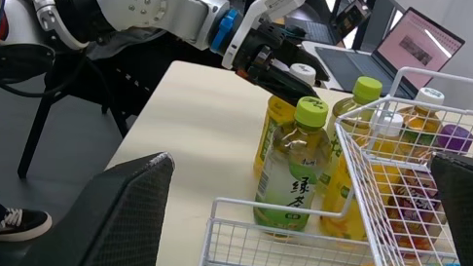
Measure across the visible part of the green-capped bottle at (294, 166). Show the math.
True span ≈ 13.7 cm
Edges: (275, 227), (316, 98)
Apparent span = sqrt((316 - 275)^2 + (227 - 98)^2) = 135 px
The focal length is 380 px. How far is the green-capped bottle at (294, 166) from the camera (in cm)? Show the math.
Distance = focal length * true span / apparent span = 380 * 13.7 / 135 = 38.6 cm
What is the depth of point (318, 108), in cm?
35.2
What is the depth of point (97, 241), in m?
0.061
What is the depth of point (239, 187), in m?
0.452
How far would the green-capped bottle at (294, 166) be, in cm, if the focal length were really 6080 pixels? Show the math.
Distance = focal length * true span / apparent span = 6080 * 13.7 / 135 = 617.0 cm
